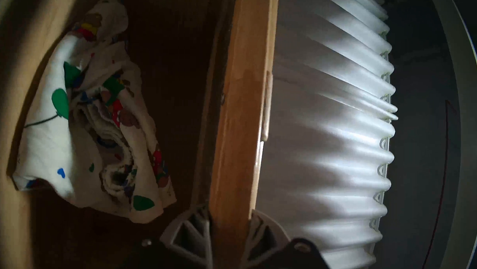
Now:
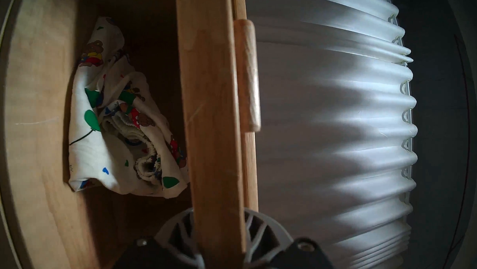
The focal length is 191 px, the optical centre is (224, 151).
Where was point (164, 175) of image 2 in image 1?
[136, 192]
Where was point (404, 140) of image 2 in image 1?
[376, 193]
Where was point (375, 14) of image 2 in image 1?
[370, 69]
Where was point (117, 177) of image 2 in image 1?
[75, 183]
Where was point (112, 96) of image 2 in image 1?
[94, 81]
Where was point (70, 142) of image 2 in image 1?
[26, 124]
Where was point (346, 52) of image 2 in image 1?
[336, 100]
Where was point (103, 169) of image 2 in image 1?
[59, 170]
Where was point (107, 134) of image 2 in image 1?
[75, 126]
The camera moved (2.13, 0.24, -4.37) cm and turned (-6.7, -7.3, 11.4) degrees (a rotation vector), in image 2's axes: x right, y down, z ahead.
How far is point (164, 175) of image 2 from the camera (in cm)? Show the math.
Match in image 1: (136, 192)
Lens distortion: small
Corrected for the turn = (136, 192) rotated by (6.7, 7.3, -11.4) degrees = (172, 181)
Shift in x = 172 - 164 = 8 px, too small to triangulate
Depth by eye ≈ 22.9 cm
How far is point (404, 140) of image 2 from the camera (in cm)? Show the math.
Match in image 1: (376, 193)
Lens distortion: too large to triangulate
Depth by eye ≈ 135.4 cm
